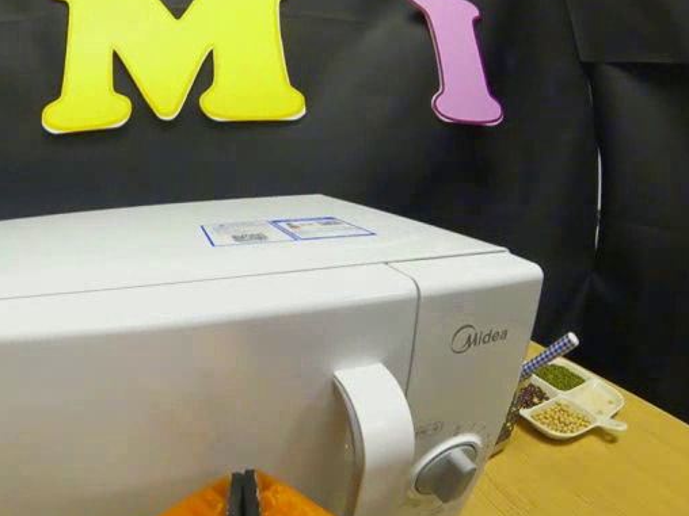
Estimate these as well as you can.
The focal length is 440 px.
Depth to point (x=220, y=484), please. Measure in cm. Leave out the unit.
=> 12.2
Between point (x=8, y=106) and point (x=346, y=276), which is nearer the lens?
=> point (x=346, y=276)
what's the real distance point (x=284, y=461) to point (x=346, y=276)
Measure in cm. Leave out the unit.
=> 8.2
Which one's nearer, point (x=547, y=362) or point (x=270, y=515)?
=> point (x=270, y=515)
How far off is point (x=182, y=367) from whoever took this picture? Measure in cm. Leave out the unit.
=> 12.1
